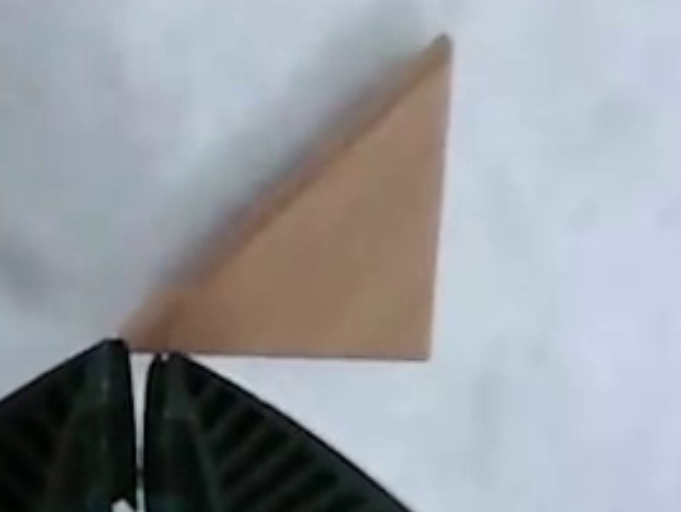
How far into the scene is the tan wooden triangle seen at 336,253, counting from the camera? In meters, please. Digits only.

0.136

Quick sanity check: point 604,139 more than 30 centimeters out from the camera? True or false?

False.

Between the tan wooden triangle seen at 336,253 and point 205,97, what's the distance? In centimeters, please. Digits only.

2.5

